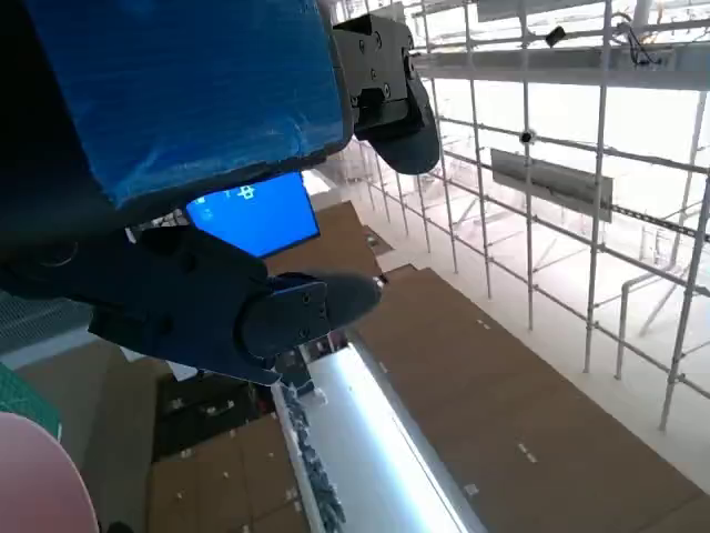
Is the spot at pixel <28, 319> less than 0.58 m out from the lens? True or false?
false

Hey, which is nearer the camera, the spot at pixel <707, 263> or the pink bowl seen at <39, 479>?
the pink bowl seen at <39, 479>

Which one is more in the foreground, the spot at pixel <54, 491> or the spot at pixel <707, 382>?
the spot at pixel <54, 491>

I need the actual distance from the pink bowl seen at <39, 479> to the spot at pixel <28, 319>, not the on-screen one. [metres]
1.23 m

